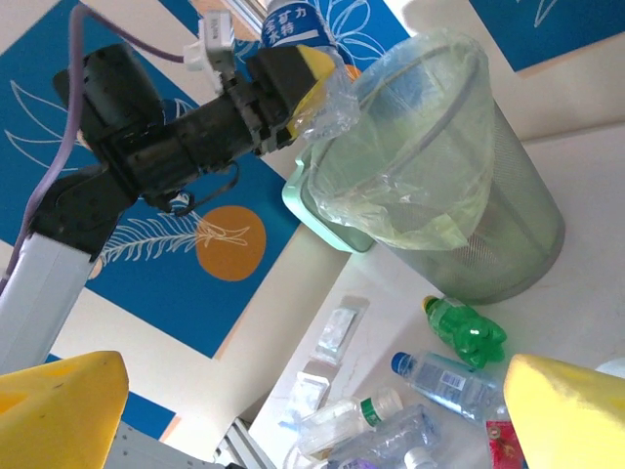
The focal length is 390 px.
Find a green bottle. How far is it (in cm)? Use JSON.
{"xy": [472, 334], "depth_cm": 46.5}
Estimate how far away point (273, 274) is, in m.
0.873
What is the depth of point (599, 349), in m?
0.414
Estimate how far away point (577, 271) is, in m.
0.484
